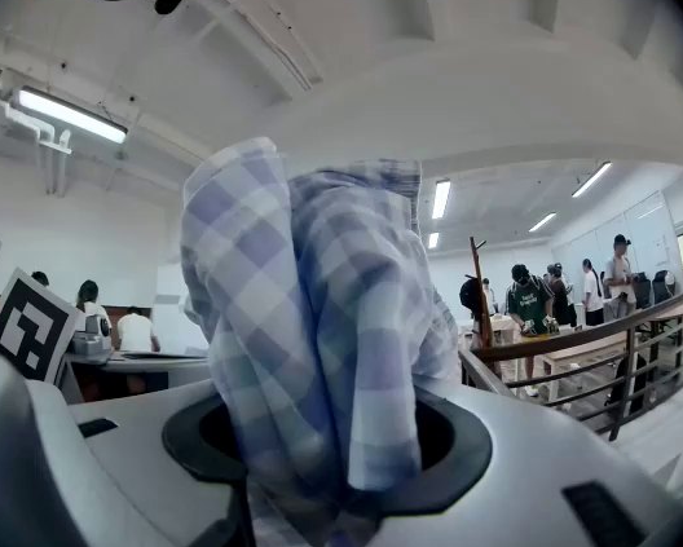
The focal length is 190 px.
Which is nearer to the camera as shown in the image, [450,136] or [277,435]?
[277,435]

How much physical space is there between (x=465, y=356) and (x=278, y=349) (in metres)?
1.116

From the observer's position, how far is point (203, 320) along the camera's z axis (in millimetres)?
79

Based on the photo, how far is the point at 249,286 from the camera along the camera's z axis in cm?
6.8

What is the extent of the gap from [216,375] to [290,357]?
0.116 ft

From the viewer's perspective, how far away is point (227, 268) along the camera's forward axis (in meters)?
0.067

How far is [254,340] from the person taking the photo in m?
0.066

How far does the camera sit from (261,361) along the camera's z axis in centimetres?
6.7

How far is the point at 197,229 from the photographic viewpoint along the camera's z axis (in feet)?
0.228

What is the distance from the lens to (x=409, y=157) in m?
1.090

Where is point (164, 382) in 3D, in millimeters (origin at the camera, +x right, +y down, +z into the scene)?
(-130, 82, 101)

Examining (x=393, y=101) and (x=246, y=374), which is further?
(x=393, y=101)

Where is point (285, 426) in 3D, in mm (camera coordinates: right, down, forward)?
(-22, 62, 65)

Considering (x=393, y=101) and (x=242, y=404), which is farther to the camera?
(x=393, y=101)

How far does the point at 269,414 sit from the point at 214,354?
35mm

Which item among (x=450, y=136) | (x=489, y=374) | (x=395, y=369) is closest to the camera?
(x=395, y=369)

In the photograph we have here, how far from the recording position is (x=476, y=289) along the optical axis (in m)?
1.153

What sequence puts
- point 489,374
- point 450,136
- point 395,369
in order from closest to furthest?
point 395,369 < point 489,374 < point 450,136

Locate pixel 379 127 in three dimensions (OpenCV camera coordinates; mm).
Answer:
(284, -1030, 1190)

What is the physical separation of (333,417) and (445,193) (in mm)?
3166

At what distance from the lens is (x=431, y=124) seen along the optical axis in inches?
41.23

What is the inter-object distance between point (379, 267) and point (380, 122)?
5.181 ft
